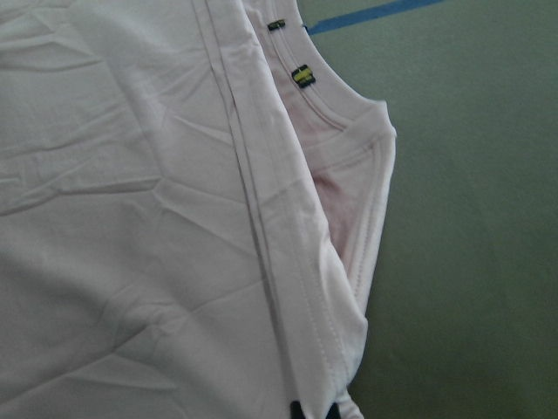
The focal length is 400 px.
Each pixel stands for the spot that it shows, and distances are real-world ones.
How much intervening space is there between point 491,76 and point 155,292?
244mm

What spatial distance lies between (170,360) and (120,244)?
3.21 inches

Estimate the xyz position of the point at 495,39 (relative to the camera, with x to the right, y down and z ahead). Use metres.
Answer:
(0.137, -0.107, 0.256)

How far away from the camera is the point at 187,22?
304 mm

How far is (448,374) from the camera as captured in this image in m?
0.202

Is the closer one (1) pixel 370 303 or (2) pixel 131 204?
(1) pixel 370 303

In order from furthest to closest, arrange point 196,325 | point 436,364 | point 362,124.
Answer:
point 362,124
point 196,325
point 436,364

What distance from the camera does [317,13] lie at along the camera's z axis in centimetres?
28.4

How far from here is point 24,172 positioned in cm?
28.7

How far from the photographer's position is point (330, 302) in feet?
0.615

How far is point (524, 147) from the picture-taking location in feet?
0.761

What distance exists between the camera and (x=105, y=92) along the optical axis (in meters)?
0.300

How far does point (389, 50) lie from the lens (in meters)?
0.266

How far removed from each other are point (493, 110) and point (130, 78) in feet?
0.815

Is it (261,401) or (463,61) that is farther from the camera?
(463,61)

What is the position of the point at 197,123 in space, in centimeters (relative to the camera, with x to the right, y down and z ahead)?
(-5.6, -5.8, 27.5)

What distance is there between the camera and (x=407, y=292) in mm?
217

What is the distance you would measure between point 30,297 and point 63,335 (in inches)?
1.40

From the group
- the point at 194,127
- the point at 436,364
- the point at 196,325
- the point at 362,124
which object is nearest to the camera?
the point at 436,364

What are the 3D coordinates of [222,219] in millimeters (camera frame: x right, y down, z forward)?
(-36, 7, 250)

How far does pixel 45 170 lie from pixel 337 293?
8.87 inches

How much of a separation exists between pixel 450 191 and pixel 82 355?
235 mm

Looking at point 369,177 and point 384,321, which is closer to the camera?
point 384,321
